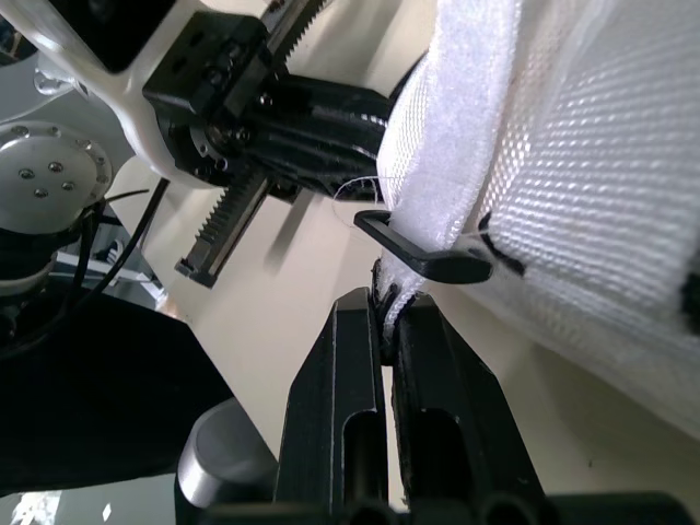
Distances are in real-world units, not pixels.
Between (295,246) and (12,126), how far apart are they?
12.1 cm

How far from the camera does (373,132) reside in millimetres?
110

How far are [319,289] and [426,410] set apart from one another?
0.113 m

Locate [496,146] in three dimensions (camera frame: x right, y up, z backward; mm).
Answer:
(22, 18, -66)

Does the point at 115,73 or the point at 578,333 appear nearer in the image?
the point at 578,333

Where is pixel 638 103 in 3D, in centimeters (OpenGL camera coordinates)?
(4.3, 2.4, -6.3)

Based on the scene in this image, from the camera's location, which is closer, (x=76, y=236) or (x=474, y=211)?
(x=474, y=211)

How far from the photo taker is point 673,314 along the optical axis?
0.210 feet

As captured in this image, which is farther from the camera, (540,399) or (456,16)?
(540,399)

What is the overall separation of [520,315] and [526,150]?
27 millimetres

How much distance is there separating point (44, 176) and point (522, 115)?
0.652 ft

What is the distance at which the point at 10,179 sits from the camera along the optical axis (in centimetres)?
17.7

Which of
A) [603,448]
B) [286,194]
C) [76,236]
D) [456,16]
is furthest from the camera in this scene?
[76,236]

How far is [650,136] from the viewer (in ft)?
0.211

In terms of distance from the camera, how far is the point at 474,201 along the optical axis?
0.221 ft

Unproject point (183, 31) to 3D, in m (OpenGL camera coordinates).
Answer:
(-0.052, 0.072, -0.129)

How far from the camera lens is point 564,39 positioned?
0.063 m

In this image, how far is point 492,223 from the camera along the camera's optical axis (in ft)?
0.219

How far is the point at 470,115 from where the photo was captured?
66mm

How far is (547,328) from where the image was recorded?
2.83 inches

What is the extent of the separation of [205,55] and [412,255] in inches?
3.86

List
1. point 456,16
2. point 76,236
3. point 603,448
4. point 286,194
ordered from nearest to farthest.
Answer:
point 456,16
point 603,448
point 286,194
point 76,236

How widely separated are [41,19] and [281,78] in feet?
0.205
